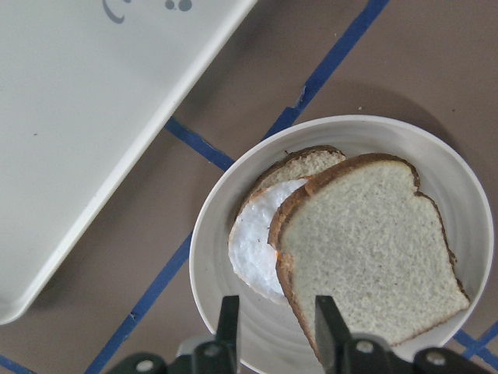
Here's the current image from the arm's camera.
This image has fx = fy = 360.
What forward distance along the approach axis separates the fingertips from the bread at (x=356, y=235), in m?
Approximately 0.054 m

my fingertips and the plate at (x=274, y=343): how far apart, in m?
Approximately 0.122 m

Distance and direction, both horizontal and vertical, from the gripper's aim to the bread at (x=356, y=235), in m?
Right by 0.050 m, then up by 0.025 m

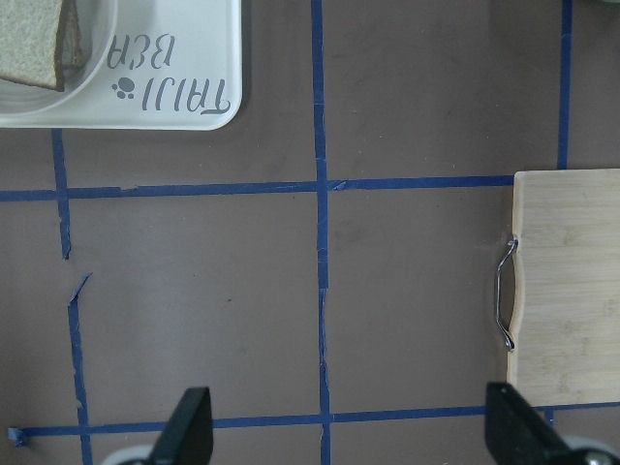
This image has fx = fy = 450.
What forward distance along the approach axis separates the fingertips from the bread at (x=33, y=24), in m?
Approximately 0.234 m

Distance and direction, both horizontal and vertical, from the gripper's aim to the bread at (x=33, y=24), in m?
Left by 0.246 m, then up by 0.212 m

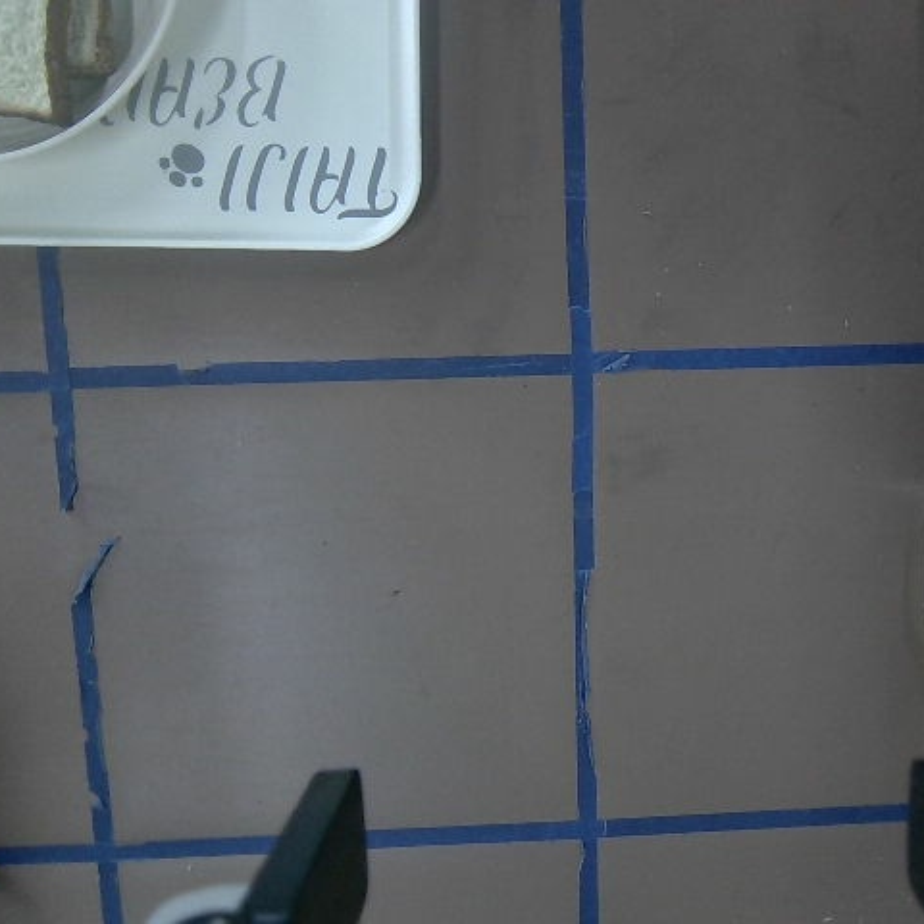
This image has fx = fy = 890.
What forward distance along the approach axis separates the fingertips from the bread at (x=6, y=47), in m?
Approximately 0.226 m

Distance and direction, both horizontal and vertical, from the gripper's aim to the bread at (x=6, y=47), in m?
Left by 0.243 m, then up by 0.210 m

